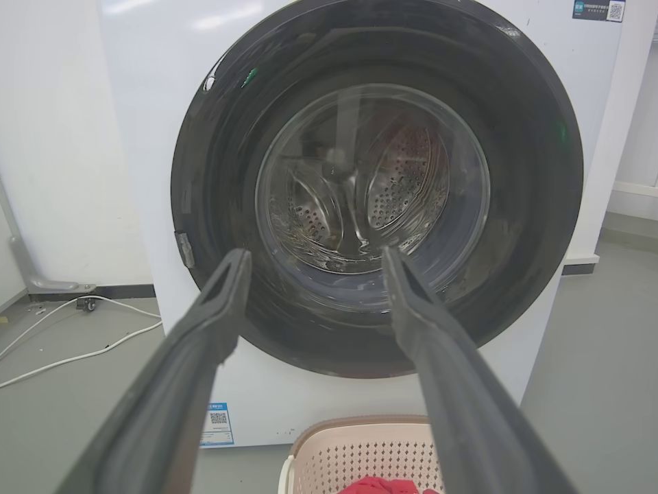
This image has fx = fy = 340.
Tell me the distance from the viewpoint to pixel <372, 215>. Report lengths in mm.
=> ~503 mm
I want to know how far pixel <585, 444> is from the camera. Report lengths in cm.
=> ~65.2 cm
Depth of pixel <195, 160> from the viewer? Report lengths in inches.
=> ~15.0 in
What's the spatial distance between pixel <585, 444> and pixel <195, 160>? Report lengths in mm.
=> ~858 mm
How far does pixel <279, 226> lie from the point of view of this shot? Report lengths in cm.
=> ~48.3 cm
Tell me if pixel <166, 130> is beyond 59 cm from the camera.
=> no
